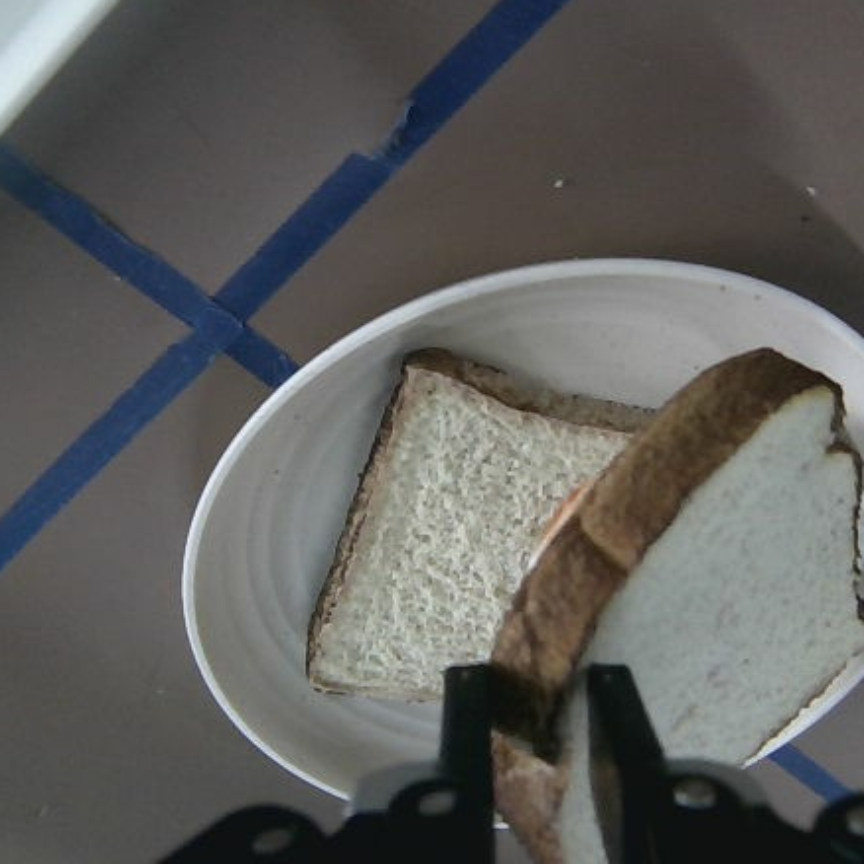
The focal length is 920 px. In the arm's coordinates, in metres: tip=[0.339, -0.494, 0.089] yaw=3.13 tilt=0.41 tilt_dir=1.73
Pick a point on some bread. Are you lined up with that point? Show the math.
Bread: pixel (722, 569)
Where the gripper would land: (539, 720)
Error right in the picture ≈ 0.036 m
Error up in the picture ≈ 0.017 m
Picture right, in the arm's axes = (cos(yaw), sin(yaw)) = (cos(3.13), sin(3.13)) = (-1.000, 0.012)
Picture up, in the arm's axes = (-sin(yaw), cos(yaw)) = (-0.012, -1.000)
Move = error right × picture right + error up × picture up = 0.036 × (-1.000, 0.012) + 0.017 × (-0.012, -1.000) = (-0.036, -0.017) m
New position = tip + move = (0.339, -0.494) + (-0.036, -0.017) = (0.303, -0.511) m
Distance to move = √((-0.036)² + (-0.017)²) = 0.040 m
Lined up (within 0.02 m)? 0.040 ≥ 0.02, so no
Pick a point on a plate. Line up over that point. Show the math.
Plate: pixel (261, 569)
Where the gripper would land: (539, 720)
Error right in the picture ≈ -0.062 m
Error up in the picture ≈ -0.029 m (measured parallel to the ground, though from here the point appears above the landing spot)
Picture right, in the arm's axes = (cos(yaw), sin(yaw)) = (cos(3.13), sin(3.13)) = (-1.000, 0.012)
Picture up, in the arm's axes = (-sin(yaw), cos(yaw)) = (-0.012, -1.000)
Move = error right × picture right + error up × picture up = -0.062 × (-1.000, 0.012) + (-0.029) × (-0.012, -1.000) = (0.062, 0.028) m
New position = tip + move = (0.339, -0.494) + (0.062, 0.028) = (0.401, -0.466) m
Distance to move = √(0.062² + 0.028²) = 0.068 m
Lined up already (within 0.02 m)? 0.068 ≥ 0.02, so no
